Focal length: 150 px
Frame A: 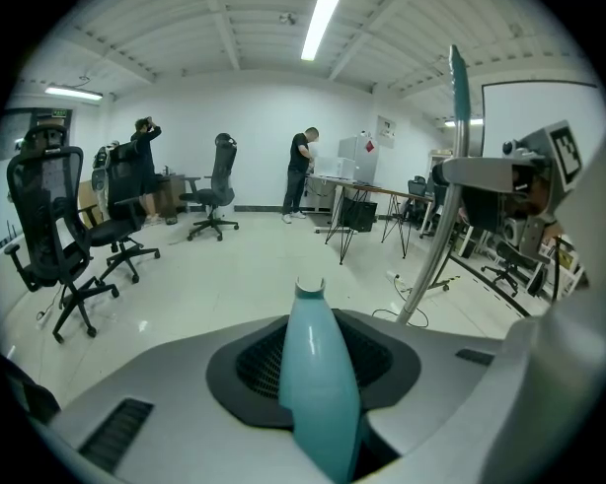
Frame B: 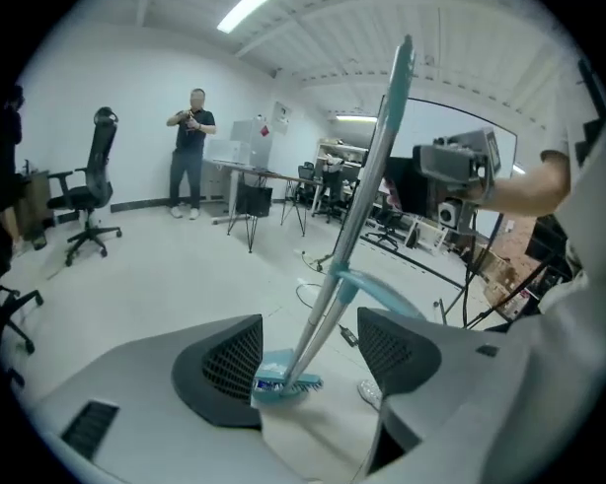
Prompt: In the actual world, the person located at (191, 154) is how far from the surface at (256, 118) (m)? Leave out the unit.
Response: 1.15

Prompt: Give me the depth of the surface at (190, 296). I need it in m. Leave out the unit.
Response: 0.77

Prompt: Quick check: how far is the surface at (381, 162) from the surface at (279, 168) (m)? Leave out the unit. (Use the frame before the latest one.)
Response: 2.02

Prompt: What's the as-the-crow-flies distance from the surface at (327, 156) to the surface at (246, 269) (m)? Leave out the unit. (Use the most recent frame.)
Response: 4.10

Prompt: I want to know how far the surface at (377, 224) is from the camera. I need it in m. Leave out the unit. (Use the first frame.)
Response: 2.74

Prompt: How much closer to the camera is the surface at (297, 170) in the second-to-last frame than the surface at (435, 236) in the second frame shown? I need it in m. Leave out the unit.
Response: 0.95

